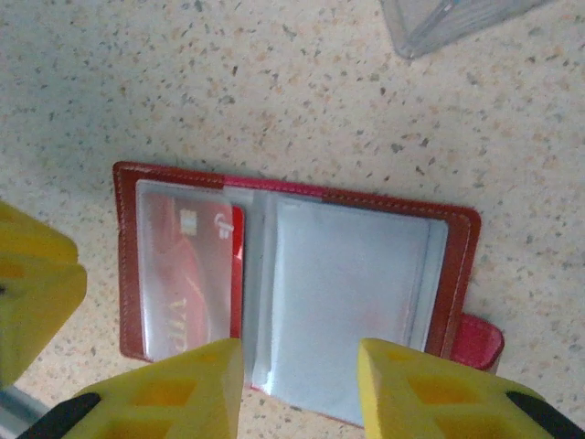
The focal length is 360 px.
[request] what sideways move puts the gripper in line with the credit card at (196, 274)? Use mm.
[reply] left: 45 mm
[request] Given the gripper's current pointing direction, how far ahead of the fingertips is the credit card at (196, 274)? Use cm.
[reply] 6.5 cm
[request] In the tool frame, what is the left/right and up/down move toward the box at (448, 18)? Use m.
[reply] right: 0.050 m / up: 0.081 m
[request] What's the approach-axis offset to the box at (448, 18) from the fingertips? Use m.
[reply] 0.068 m
